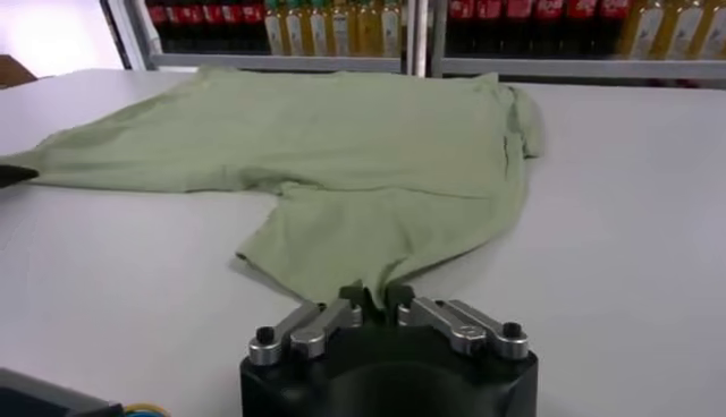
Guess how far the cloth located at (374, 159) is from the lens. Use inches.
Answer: around 15.8 inches
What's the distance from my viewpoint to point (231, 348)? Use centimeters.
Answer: around 22.3 centimeters
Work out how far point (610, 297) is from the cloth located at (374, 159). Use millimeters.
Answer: around 246 millimeters
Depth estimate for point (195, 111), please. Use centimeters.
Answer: around 56.0 centimeters
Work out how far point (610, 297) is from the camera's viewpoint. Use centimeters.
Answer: around 24.2 centimeters
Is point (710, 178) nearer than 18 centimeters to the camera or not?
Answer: no
